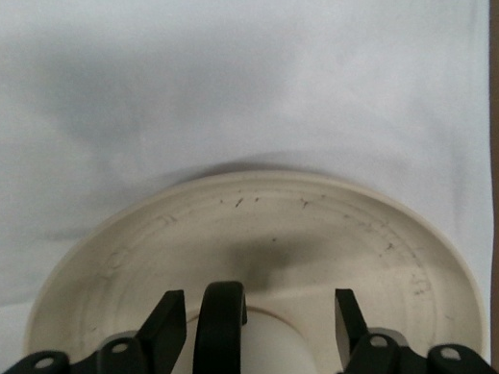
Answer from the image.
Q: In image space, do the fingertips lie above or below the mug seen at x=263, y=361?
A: above
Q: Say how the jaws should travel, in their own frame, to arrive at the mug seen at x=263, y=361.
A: right 0.1 centimetres, down 3.5 centimetres and forward 1.2 centimetres
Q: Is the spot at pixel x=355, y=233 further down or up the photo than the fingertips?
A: up
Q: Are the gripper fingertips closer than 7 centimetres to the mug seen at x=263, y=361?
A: yes
